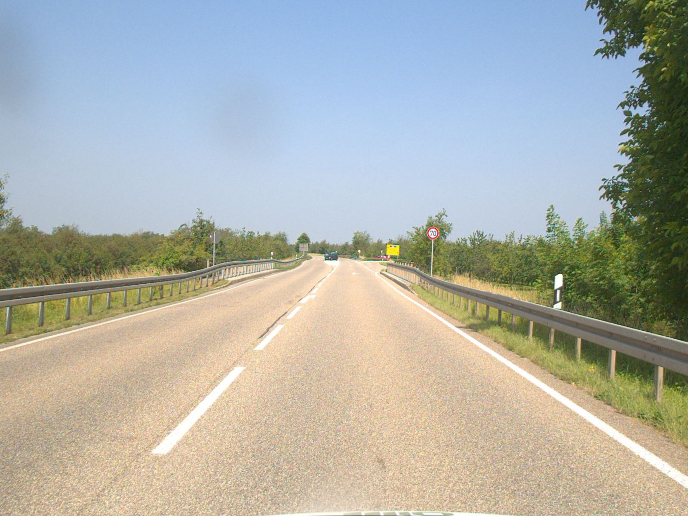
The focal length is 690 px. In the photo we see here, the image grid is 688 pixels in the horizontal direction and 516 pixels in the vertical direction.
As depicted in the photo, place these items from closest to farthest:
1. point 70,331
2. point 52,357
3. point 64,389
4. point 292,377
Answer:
point 64,389 → point 292,377 → point 52,357 → point 70,331

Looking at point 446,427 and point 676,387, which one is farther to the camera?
point 676,387

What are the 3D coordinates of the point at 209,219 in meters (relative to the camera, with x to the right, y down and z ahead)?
(-14.59, -3.95, 75.67)

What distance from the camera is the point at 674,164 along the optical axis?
31.4 feet

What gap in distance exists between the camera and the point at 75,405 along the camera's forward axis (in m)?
7.06

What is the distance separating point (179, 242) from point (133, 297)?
44045 millimetres

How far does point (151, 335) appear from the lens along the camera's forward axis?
13003 millimetres

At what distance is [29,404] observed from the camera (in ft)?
22.8

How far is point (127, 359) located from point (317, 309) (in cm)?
1053

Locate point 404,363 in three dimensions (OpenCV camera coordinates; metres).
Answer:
(0.88, 1.46, 10.03)

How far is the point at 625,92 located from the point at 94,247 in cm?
7303

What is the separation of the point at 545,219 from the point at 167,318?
1346 centimetres

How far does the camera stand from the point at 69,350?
1087 cm

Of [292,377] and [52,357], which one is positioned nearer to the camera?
[292,377]

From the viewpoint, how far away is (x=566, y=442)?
5928 mm

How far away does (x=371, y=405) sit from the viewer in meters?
7.24

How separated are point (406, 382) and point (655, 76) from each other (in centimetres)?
652

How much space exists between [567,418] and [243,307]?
14875mm

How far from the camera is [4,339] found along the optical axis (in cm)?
1194

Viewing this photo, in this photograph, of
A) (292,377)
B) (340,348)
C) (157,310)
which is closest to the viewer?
(292,377)

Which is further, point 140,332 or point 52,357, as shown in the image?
point 140,332

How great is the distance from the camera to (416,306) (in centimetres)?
2205

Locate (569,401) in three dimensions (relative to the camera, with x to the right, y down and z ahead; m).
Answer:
(2.44, 1.49, 7.48)
